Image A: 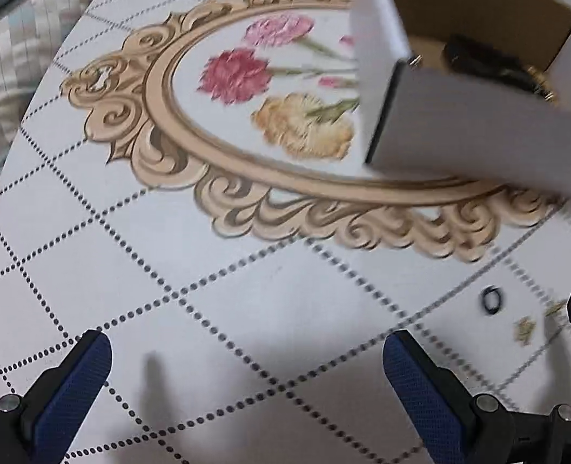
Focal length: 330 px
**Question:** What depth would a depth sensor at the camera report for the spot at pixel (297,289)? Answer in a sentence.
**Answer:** The camera sees the spot at pixel (297,289) at a depth of 139 millimetres.

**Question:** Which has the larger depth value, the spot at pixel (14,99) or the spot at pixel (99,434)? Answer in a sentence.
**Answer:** Between the spot at pixel (14,99) and the spot at pixel (99,434), the more distant from the lens is the spot at pixel (14,99).

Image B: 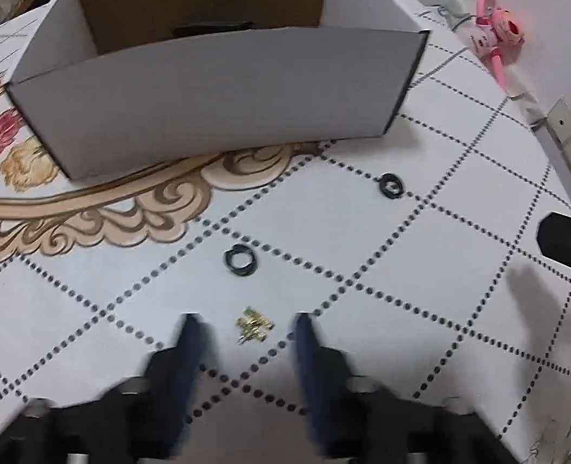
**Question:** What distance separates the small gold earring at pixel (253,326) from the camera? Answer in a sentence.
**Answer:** In this image, the depth of the small gold earring at pixel (253,326) is roughly 125 millimetres.

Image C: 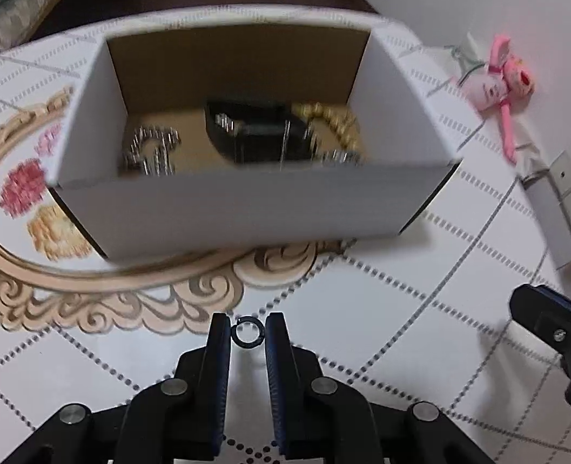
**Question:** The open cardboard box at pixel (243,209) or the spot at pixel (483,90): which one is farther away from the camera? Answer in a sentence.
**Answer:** From the camera's viewpoint, the farther of the open cardboard box at pixel (243,209) and the spot at pixel (483,90) is the spot at pixel (483,90).

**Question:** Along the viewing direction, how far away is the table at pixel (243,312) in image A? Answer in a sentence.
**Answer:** The table at pixel (243,312) in image A is at a depth of 136 millimetres.

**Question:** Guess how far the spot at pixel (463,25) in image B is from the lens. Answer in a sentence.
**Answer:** The spot at pixel (463,25) in image B lies at roughly 577 millimetres from the camera.

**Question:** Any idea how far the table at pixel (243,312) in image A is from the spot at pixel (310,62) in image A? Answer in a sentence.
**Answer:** The spot at pixel (310,62) in image A lies at a distance from the table at pixel (243,312) in image A of about 145 millimetres.

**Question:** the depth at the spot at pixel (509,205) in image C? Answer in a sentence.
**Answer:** Looking through the camera, the spot at pixel (509,205) in image C is about 222 millimetres away.

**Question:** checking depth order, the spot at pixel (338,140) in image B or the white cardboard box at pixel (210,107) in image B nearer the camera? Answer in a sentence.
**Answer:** Looking at the spot at pixel (338,140) in image B and the white cardboard box at pixel (210,107) in image B, the camera sits closer to the white cardboard box at pixel (210,107) in image B.

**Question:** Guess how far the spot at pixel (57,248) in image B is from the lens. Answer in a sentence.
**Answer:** Measured from the camera, the spot at pixel (57,248) in image B is 128 millimetres away.

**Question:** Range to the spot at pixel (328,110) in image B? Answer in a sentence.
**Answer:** The depth of the spot at pixel (328,110) in image B is 148 millimetres.

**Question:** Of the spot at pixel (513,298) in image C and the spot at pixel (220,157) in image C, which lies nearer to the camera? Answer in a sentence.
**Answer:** Of the spot at pixel (513,298) in image C and the spot at pixel (220,157) in image C, nearest the camera position is the spot at pixel (513,298) in image C.

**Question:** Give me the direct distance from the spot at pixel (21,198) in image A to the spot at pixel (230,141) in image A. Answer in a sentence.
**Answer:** The spot at pixel (21,198) in image A and the spot at pixel (230,141) in image A are 136 millimetres apart.

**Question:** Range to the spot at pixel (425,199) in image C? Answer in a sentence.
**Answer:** The spot at pixel (425,199) in image C appears at a camera distance of 160 millimetres.

